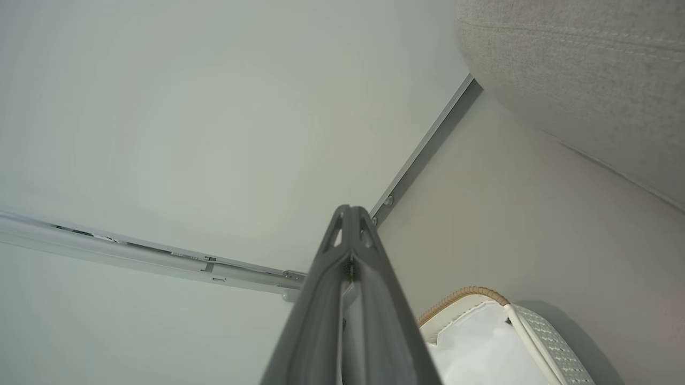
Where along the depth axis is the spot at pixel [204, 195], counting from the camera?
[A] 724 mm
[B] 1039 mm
A
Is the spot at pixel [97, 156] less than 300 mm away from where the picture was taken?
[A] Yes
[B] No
B
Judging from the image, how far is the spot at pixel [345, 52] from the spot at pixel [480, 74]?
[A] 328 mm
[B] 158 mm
A
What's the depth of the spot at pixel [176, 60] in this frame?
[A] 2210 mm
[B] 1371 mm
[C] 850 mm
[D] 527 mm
D
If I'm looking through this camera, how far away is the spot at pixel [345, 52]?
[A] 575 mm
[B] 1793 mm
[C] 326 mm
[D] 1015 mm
A
